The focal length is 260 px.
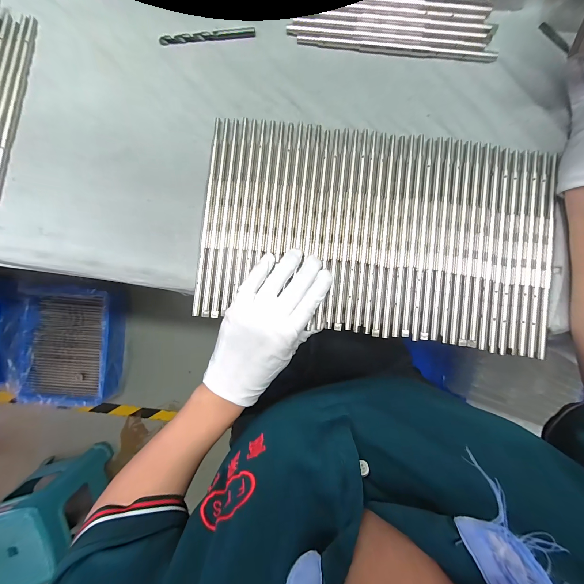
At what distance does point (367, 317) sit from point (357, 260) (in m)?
0.061

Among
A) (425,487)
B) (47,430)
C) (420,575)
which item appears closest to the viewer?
(420,575)

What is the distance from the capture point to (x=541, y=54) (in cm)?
27.5

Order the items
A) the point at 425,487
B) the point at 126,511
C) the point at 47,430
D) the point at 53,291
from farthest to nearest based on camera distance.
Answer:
the point at 47,430 > the point at 53,291 > the point at 126,511 > the point at 425,487

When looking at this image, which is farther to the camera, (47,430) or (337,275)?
(47,430)

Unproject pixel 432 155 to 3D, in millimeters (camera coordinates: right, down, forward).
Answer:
(149, -145, 275)

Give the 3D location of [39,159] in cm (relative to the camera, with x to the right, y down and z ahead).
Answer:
(-27.2, -14.2, 28.0)

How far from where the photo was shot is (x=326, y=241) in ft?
0.897

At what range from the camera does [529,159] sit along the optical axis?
0.894 ft

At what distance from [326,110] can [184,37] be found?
0.176m

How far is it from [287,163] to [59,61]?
0.922ft

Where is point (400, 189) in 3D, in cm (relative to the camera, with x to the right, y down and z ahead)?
(11.5, -10.8, 27.5)

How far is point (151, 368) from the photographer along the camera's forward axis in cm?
106.7

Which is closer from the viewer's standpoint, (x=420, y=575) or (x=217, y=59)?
(x=420, y=575)

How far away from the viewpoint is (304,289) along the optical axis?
0.853 feet

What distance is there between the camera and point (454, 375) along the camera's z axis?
0.576m

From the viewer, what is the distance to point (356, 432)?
0.210 metres

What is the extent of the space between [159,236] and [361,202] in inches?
8.65

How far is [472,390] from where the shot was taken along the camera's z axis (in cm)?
56.5

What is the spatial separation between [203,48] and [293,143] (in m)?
0.149

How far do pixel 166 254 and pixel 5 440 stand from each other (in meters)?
1.622

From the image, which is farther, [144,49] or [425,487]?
[144,49]

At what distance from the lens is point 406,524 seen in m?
0.141
